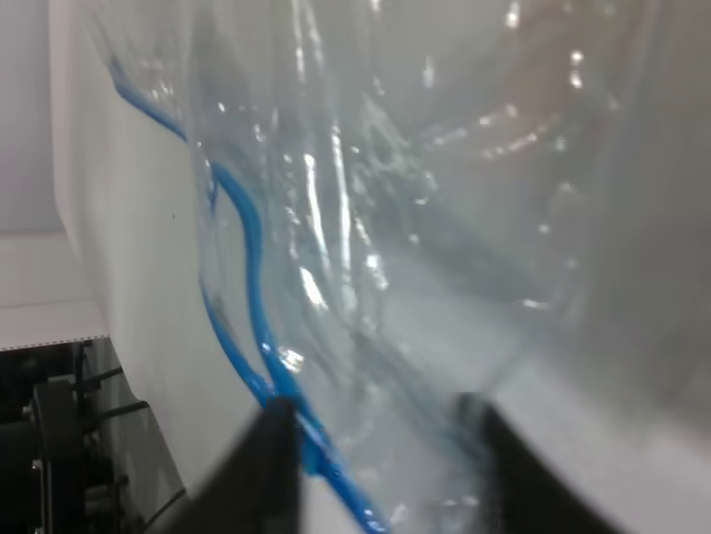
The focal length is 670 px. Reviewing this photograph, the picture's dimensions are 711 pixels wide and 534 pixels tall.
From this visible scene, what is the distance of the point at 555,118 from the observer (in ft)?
0.616

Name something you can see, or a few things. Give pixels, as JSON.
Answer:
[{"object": "blue strip", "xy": [249, 278]}]

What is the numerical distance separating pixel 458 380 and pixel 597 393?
0.054 metres

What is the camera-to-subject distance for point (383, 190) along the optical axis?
24.5 centimetres

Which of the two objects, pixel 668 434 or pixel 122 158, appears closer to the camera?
pixel 668 434

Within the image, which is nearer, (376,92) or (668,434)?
(668,434)

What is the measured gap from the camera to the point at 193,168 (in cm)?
38.1

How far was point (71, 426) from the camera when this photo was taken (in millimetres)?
537

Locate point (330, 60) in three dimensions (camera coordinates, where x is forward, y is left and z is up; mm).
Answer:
(270, 10, 82)

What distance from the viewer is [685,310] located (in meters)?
0.160

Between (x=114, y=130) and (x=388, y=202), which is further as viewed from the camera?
(x=114, y=130)

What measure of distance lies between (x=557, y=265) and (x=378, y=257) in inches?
3.02

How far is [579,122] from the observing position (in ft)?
0.594

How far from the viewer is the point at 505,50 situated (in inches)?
7.88

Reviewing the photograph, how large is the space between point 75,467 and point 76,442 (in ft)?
0.061

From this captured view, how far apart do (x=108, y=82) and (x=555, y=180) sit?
0.436 metres

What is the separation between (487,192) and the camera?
0.684ft

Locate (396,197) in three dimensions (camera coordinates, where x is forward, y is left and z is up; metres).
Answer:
(0.239, -0.015, 0.025)
